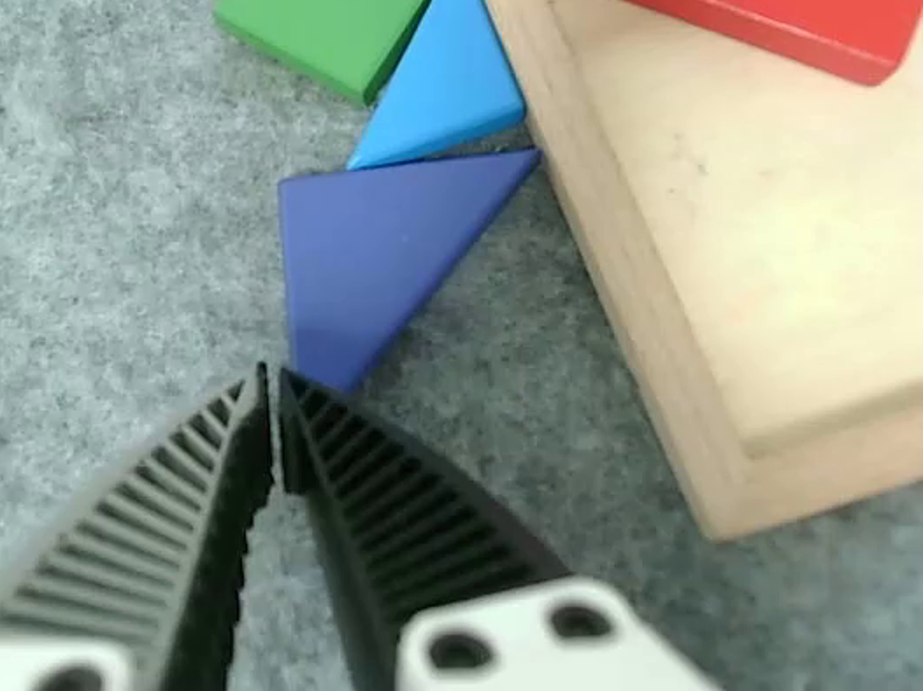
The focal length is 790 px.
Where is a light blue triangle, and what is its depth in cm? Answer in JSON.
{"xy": [453, 69], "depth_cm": 14.4}
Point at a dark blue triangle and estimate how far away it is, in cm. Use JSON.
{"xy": [371, 253], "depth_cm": 13.8}
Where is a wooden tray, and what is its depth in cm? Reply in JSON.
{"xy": [611, 262], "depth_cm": 13.2}
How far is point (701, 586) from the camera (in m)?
0.129
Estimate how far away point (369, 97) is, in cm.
14.9
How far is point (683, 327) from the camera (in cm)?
12.9
